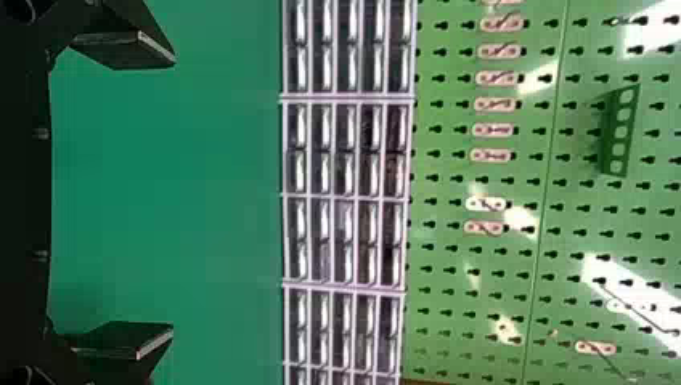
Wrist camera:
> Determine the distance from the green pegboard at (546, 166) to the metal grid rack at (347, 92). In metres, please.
0.431 m
